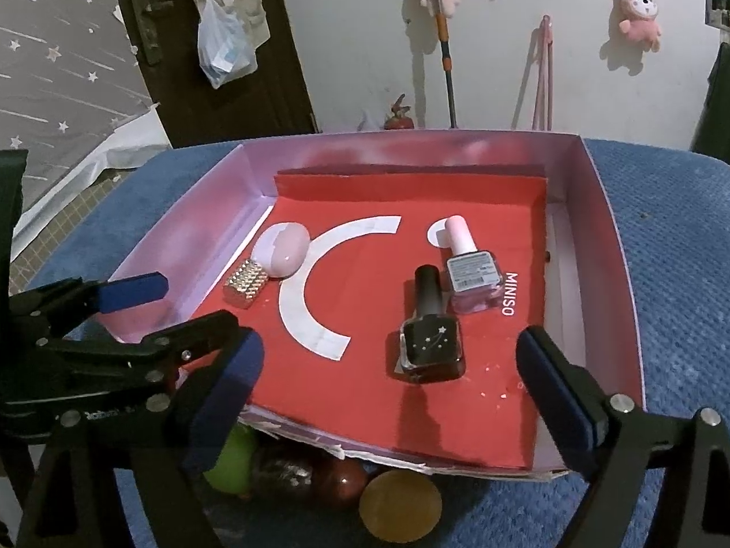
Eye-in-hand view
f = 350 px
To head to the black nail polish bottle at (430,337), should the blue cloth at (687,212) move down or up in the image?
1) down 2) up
1) down
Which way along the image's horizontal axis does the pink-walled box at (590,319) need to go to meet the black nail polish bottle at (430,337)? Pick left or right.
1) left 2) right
1) left
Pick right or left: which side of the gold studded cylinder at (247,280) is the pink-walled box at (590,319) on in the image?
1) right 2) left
1) right
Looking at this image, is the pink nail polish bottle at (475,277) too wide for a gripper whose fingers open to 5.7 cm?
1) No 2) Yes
1) No
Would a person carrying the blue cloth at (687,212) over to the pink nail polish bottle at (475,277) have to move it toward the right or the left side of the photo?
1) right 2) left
2) left
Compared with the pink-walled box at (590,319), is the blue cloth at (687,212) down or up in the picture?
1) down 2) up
2) up
